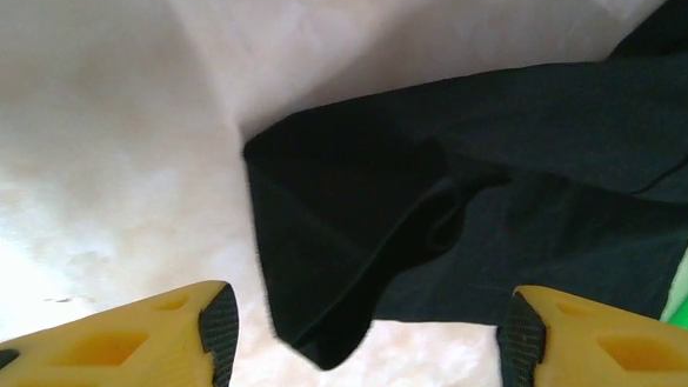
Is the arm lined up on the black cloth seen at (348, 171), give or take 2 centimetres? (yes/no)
yes
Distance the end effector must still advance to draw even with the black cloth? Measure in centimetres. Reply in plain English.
Looks like 4.9 centimetres.
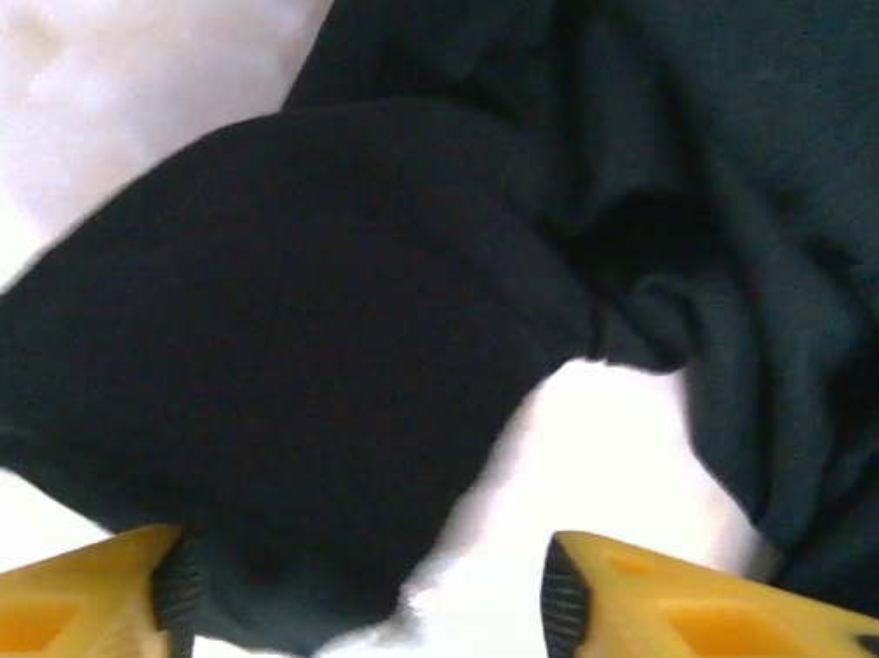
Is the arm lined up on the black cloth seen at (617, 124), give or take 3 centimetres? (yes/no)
no
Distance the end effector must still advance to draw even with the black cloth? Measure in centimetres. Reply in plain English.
Looks like 9.9 centimetres.
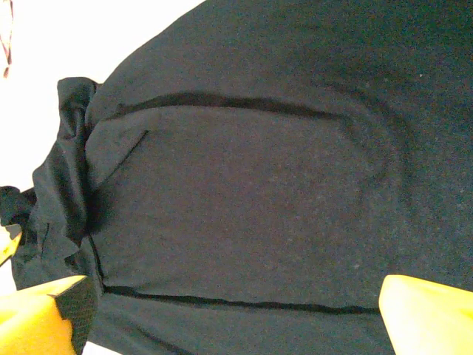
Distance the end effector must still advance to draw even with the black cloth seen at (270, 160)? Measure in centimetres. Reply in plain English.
Looks like 15.1 centimetres.
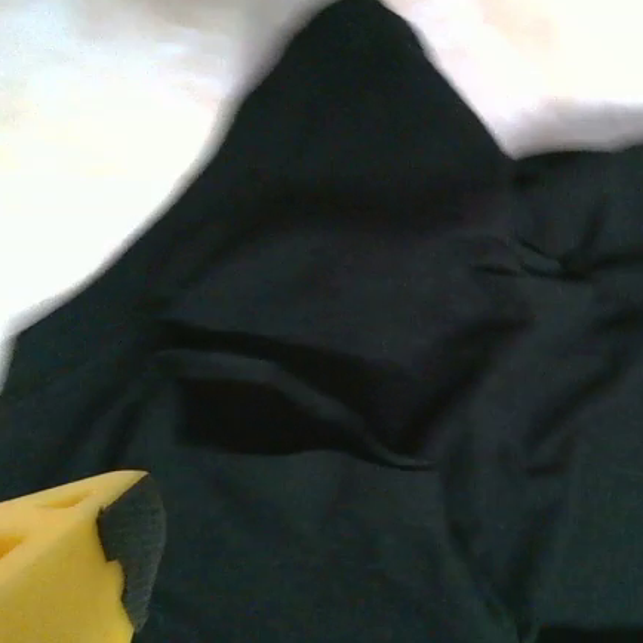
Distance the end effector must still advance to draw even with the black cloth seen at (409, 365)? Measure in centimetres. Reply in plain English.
Looks like 15.7 centimetres.
